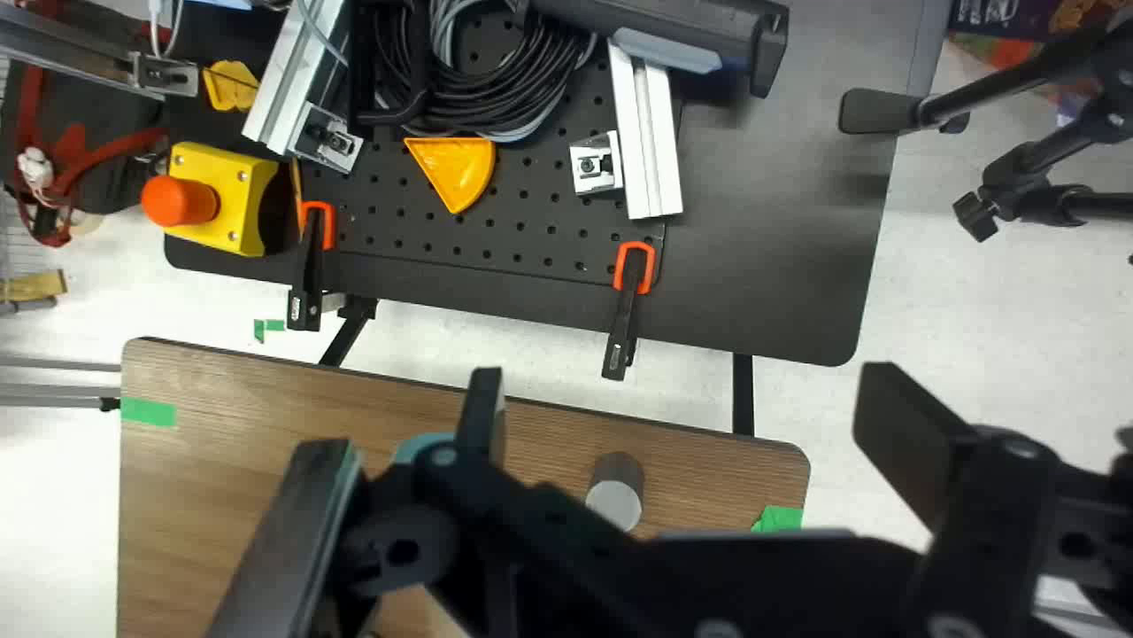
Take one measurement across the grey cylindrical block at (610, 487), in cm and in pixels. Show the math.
Actual size: about 4.2 cm
Opposite edges: (590, 482), (643, 497)
Apparent size = sqrt((643 - 590)^2 + (497 - 482)^2) = 55 px
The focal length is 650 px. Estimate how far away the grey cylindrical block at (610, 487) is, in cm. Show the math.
Distance = focal length * actual size / apparent size = 650 * 4.2 / 55 = 49.6 cm
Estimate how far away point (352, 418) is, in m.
0.584
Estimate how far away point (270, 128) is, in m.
0.540
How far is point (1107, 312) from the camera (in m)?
1.094
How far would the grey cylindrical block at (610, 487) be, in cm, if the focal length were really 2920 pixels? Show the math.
Distance = focal length * actual size / apparent size = 2920 * 4.2 / 55 = 223.0 cm
